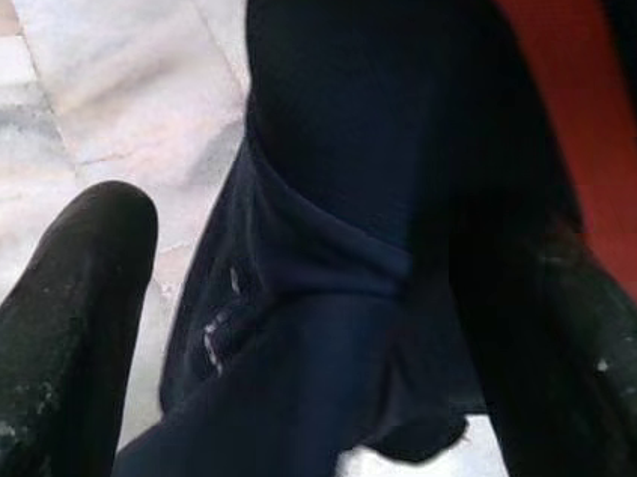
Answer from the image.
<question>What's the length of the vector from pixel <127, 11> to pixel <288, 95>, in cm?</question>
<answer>105.1</answer>
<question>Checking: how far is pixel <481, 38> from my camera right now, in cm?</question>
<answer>7.6</answer>
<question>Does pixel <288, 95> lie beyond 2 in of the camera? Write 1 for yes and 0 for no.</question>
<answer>1</answer>
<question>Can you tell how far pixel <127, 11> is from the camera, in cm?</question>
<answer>100.8</answer>
